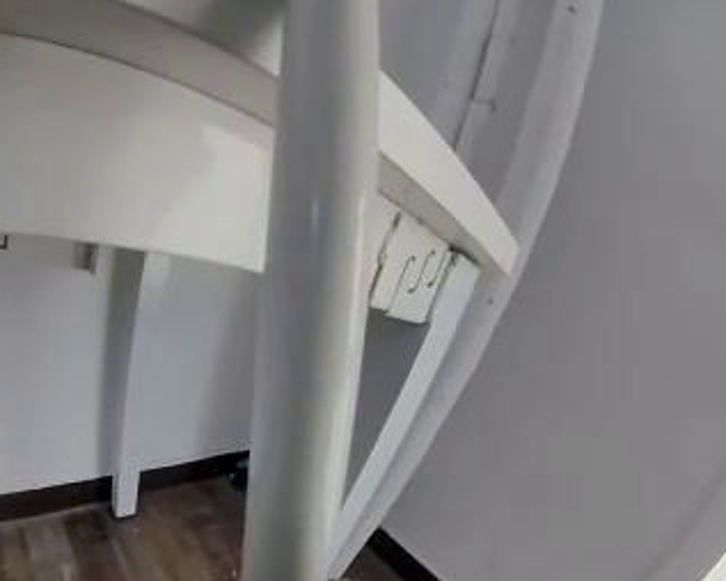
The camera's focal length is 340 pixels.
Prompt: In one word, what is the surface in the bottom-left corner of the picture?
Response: Floor

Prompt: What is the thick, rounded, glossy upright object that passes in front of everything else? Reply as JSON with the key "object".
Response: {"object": "pole"}

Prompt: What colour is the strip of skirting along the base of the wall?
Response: Black or very dark brown

Prompt: Depth-wise, which is further back, the spot at (429,543) or the spot at (147,161)?
Response: spot at (429,543)

